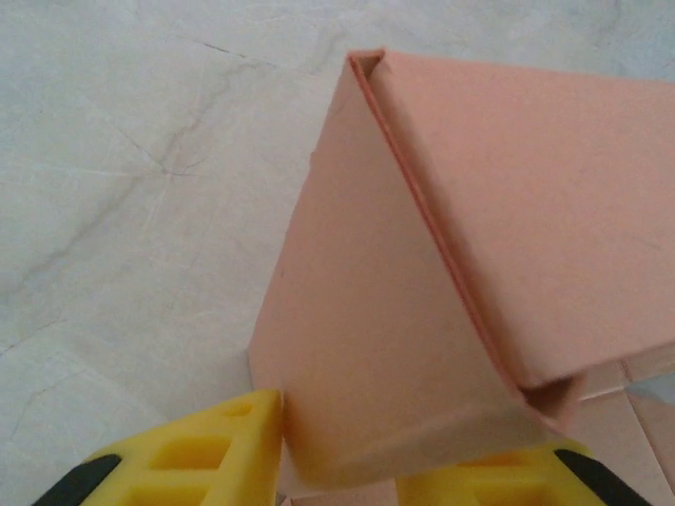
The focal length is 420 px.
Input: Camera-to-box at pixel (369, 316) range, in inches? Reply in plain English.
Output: The box at pixel (369, 316) sits about 2.2 inches away.
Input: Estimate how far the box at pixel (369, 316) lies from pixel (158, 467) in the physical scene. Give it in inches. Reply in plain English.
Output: I'd say 1.6 inches.
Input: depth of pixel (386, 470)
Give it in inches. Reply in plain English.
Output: Looks like 2.4 inches.
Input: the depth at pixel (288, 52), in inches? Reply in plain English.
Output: I'd say 7.5 inches.
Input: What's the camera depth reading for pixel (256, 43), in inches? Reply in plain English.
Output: 7.3 inches, roughly.
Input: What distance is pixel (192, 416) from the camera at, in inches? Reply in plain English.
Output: That's 3.0 inches.
